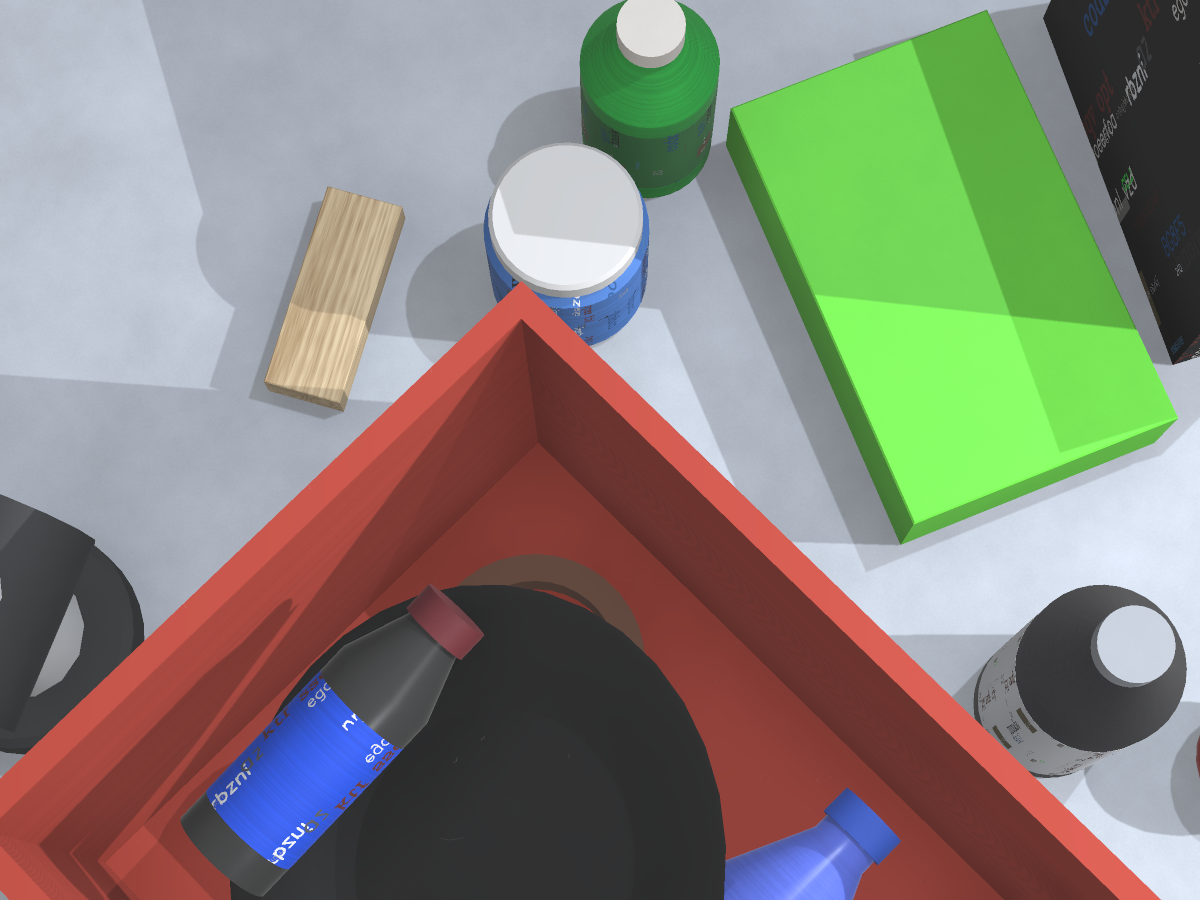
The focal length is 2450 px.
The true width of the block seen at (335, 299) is 4.0 centimeters.
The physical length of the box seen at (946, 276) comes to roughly 21.8 centimeters.
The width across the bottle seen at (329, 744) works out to 4.5 centimeters.
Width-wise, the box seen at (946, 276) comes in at 13.8 centimeters.
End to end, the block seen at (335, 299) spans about 10.3 centimeters.
